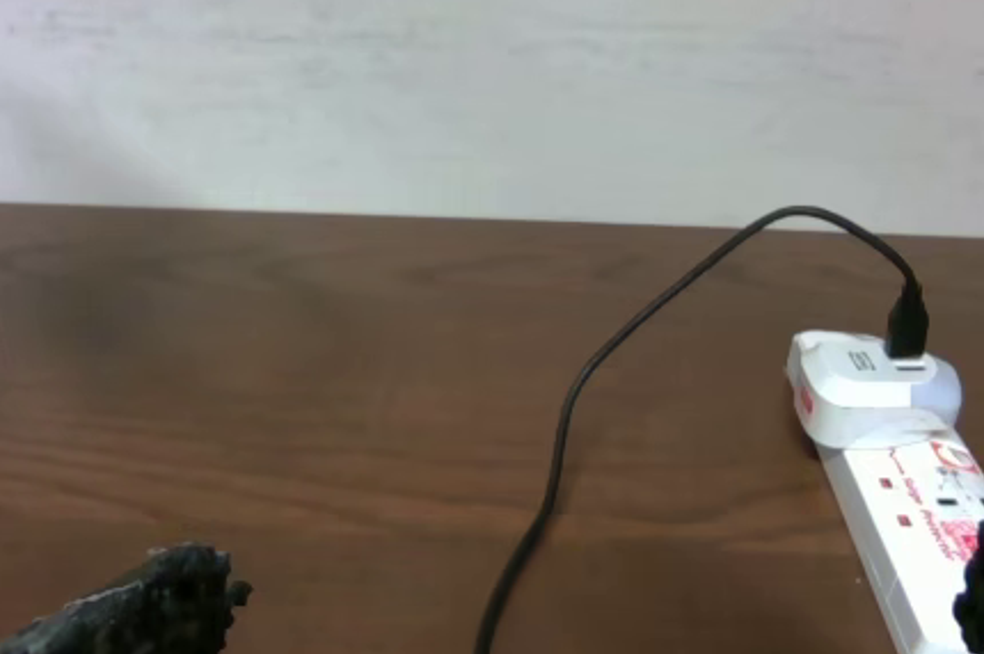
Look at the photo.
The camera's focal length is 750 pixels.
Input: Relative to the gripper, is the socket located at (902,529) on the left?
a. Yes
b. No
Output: b.
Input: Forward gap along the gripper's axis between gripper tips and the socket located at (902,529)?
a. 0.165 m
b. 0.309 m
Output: a.
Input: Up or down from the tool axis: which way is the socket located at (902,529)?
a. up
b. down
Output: b.
